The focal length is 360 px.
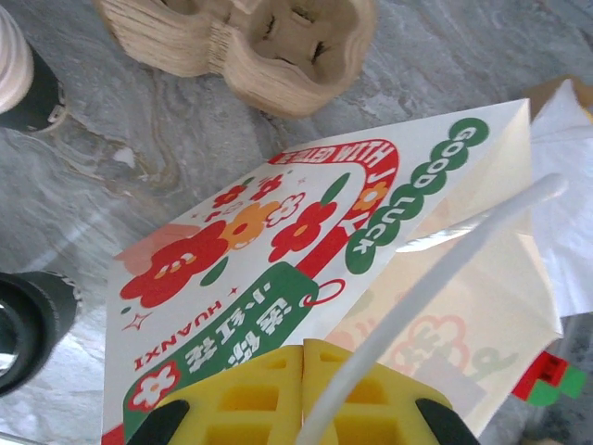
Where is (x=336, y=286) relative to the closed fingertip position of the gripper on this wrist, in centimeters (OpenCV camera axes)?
(1.3, -1.3, 3.3)

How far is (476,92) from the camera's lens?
1.478 feet

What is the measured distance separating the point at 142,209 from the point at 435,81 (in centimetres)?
37.0

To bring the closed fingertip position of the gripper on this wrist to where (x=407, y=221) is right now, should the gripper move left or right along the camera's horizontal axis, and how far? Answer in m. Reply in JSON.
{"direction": "right", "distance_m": 0.038}

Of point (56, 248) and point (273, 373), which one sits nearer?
point (273, 373)

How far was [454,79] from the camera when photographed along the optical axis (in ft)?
1.46

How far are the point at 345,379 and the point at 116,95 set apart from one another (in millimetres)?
386

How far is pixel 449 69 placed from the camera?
1.451 feet

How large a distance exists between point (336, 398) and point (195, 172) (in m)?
0.35

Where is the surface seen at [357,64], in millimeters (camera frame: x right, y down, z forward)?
(47, -125, 283)

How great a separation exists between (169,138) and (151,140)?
0.058ft

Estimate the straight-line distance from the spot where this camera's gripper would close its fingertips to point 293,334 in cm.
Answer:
2.8

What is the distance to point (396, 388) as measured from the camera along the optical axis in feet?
0.22

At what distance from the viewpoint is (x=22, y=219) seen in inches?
13.68

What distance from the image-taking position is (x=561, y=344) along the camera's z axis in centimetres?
51.8

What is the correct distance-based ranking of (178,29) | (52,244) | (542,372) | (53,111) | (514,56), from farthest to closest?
(514,56)
(542,372)
(52,244)
(53,111)
(178,29)

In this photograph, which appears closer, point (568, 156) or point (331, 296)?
point (331, 296)

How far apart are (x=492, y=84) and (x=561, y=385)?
372 millimetres

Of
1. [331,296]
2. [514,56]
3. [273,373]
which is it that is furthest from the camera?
[514,56]

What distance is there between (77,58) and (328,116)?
263 millimetres

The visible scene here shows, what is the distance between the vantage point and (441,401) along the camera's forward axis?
0.06 m

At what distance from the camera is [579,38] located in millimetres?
483

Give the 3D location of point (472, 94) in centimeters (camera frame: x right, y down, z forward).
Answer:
(21.8, -16.1, 44.9)

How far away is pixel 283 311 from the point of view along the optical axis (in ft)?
0.44

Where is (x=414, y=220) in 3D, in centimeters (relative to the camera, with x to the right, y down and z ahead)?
(4.1, -0.1, 12.8)

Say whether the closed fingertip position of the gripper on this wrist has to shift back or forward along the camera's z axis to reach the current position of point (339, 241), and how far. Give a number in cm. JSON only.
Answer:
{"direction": "forward", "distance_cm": 5.4}

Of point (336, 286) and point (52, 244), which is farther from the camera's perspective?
point (52, 244)
